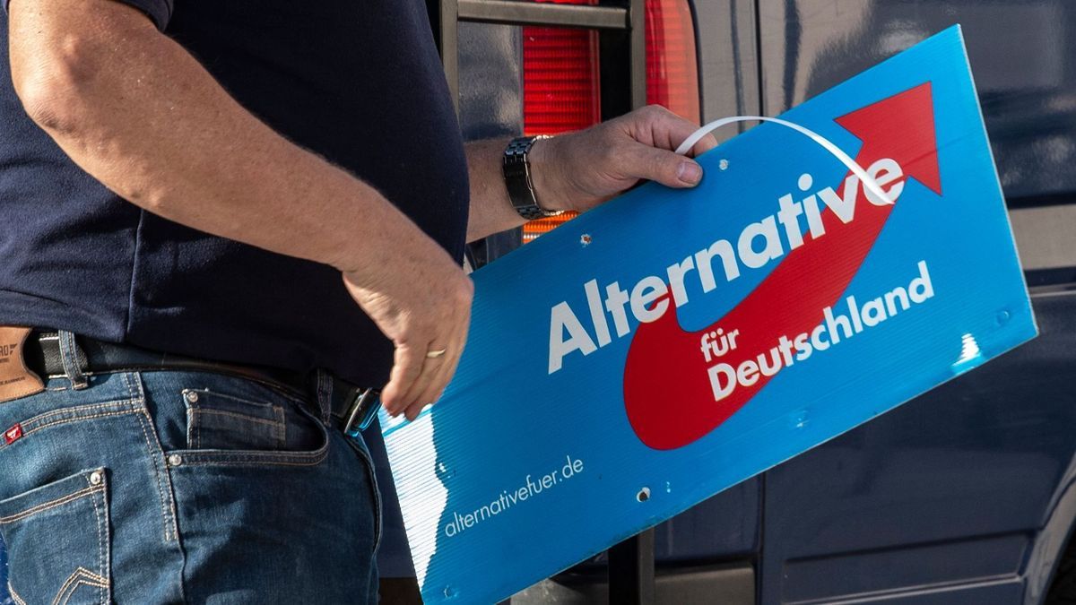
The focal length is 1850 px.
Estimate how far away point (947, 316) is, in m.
1.213
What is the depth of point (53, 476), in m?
1.099
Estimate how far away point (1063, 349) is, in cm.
163.0
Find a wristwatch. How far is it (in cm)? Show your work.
Position in the image: (523, 178)
Edges: (516, 138), (531, 220)
Size in pixels = sqrt((531 - 516)**2 + (220 - 138)**2) = 83 px
Actual size ~ 6.3 cm
Depth = focal length * actual size / size in pixels = 1850 * 6.3 / 83 = 140.4 cm
